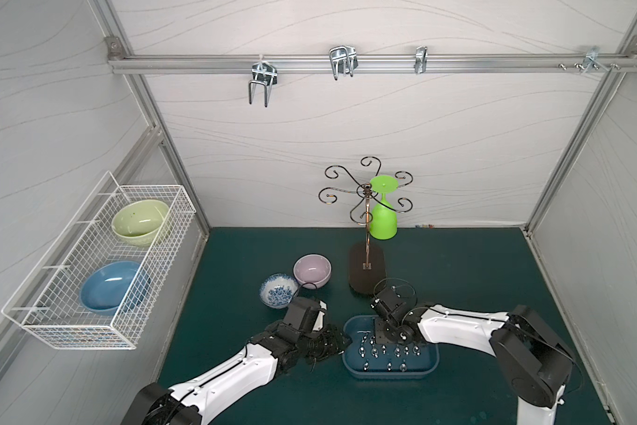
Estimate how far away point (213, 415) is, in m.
0.485
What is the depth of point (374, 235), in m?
0.994
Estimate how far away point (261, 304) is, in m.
0.980
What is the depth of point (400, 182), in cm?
89.0
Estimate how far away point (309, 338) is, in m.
0.729
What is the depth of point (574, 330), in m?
1.036
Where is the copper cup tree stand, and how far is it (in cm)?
(368, 259), 107.8 cm
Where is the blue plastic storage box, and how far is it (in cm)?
(365, 356), 91.2 cm
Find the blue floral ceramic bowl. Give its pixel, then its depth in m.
(279, 290), 1.051 m
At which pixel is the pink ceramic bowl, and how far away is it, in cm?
(311, 271), 107.0 cm
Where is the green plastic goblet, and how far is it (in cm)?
(383, 218), 94.7 cm
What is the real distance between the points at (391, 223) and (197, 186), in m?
0.657
